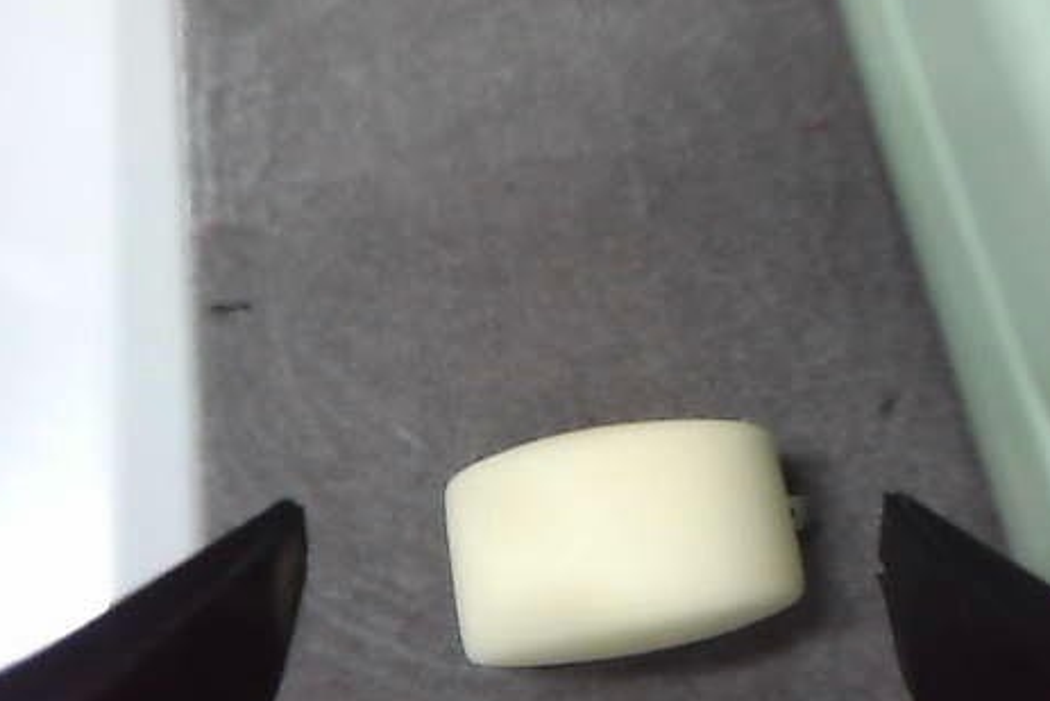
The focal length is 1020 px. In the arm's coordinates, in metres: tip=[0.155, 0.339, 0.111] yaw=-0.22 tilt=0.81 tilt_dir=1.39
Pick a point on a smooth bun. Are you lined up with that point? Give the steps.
Smooth bun: at (624, 541)
Spot straight below the gripper: (604, 590)
Error right in the picture ≈ 0.003 m
Error up in the picture ≈ 0.008 m
Picture right, in the arm's axes = (cos(yaw), sin(yaw)) = (cos(-0.22), sin(-0.22)) = (0.976, -0.218)
Picture up, in the arm's axes = (-sin(yaw), cos(yaw)) = (0.218, 0.976)
Move = error right × picture right + error up × picture up = 0.003 × (0.976, -0.218) + 0.008 × (0.218, 0.976) = (0.005, 0.007) m
Target = tip + move = (0.155, 0.339) + (0.005, 0.007) = (0.160, 0.346) m
Length of the move = √(0.005² + 0.007²) = 0.009 m
Lined up (within 0.02 m)? 0.009 < 0.02, so yes
